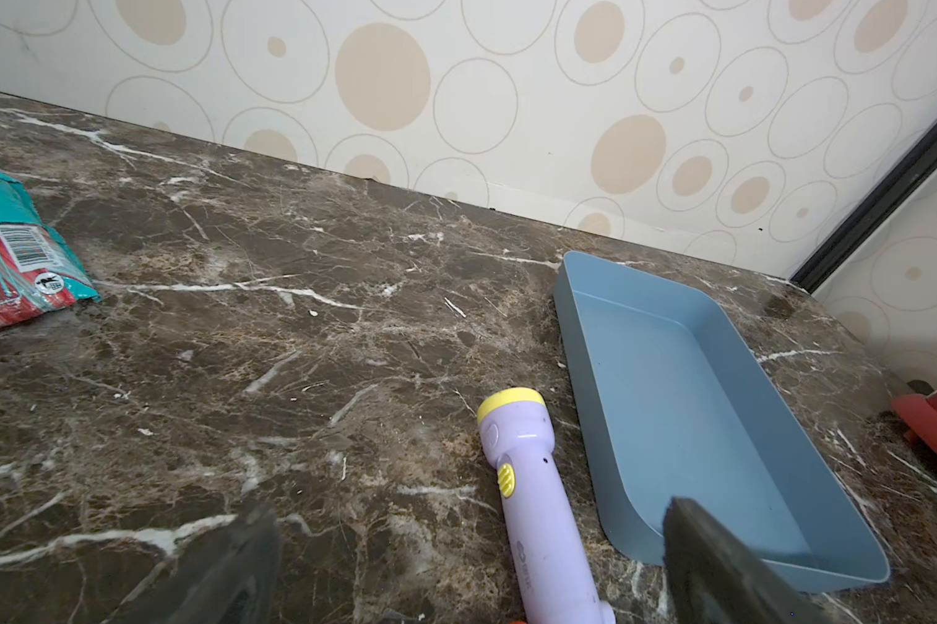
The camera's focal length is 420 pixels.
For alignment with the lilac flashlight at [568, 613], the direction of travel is right.
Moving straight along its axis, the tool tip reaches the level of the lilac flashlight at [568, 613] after 4.4 centimeters.
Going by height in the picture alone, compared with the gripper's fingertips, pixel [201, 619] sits lower.
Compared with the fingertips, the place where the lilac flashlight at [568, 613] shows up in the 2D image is lower.
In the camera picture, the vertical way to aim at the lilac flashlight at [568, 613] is down.
